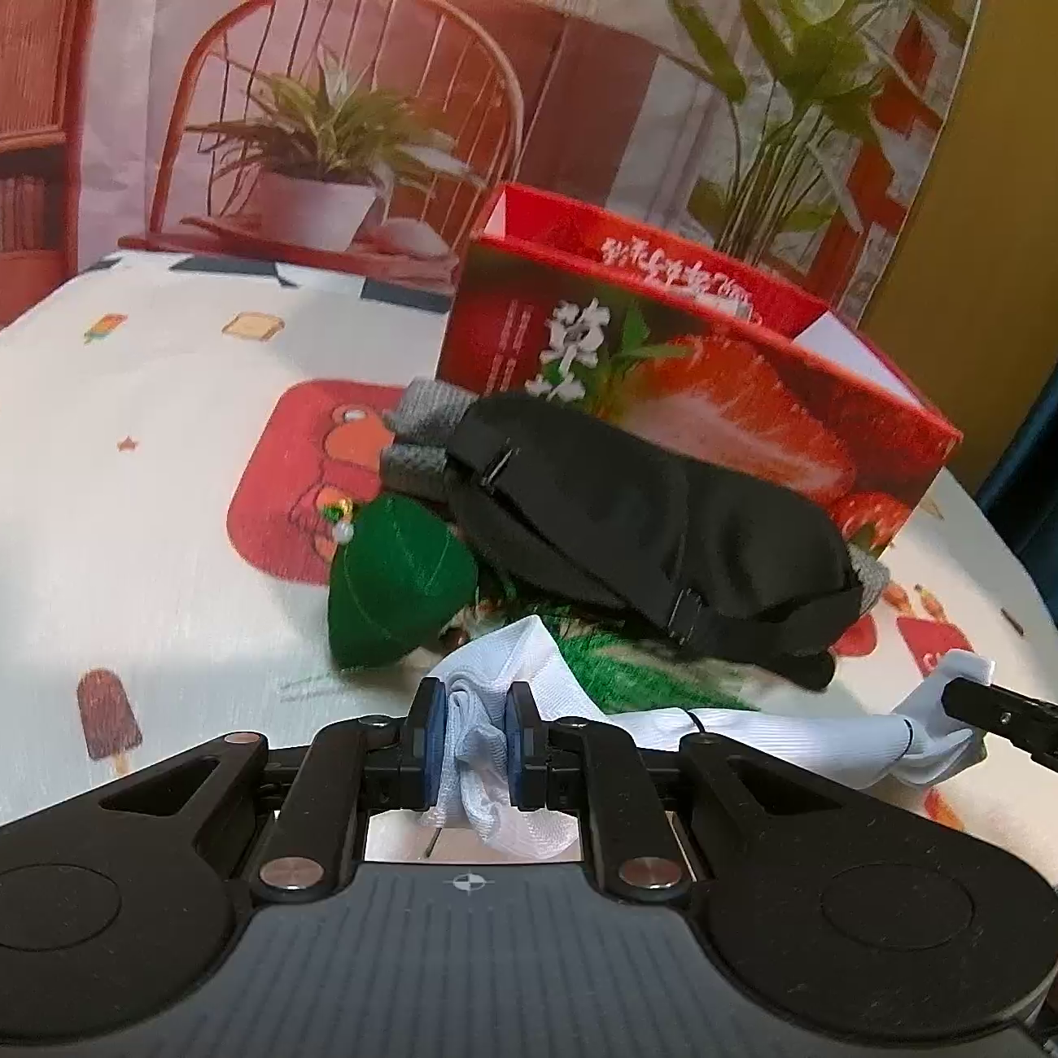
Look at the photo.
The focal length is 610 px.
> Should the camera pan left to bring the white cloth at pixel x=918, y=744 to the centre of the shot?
no
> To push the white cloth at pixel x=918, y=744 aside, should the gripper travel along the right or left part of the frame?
right
